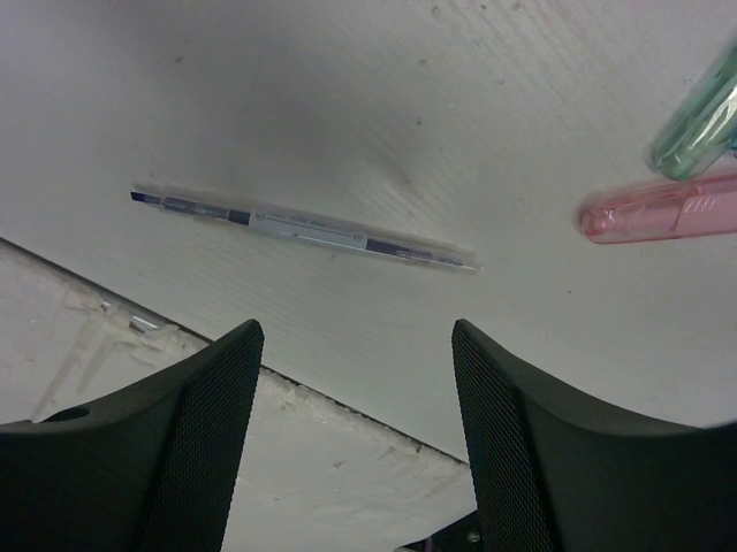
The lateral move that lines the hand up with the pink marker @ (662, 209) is 13 cm right.
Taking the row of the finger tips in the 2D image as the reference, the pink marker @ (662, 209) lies above it.
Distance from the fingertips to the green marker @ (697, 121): 15 cm.
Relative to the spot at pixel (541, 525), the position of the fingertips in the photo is higher.
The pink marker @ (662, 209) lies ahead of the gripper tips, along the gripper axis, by 6 cm.
